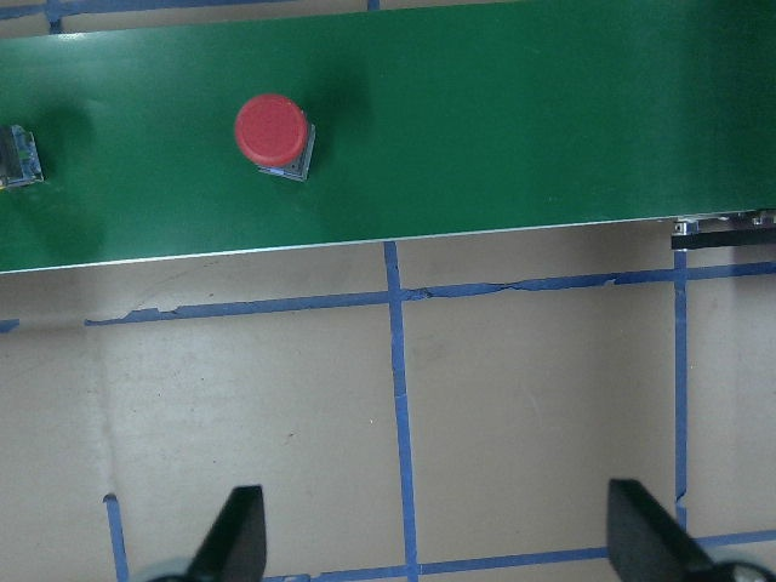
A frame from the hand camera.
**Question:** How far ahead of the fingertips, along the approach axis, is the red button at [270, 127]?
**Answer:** Around 167 mm

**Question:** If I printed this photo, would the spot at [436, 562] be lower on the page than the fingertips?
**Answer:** Yes

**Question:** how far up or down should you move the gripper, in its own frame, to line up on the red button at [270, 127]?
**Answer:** 130 mm up

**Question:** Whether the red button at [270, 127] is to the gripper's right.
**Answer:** No

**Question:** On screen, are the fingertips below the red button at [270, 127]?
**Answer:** Yes

